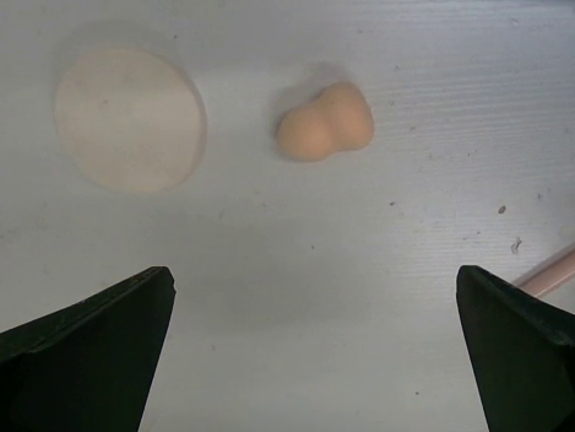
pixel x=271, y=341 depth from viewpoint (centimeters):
34.1
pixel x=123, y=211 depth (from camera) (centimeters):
32.0
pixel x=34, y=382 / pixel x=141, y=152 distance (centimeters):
22.5
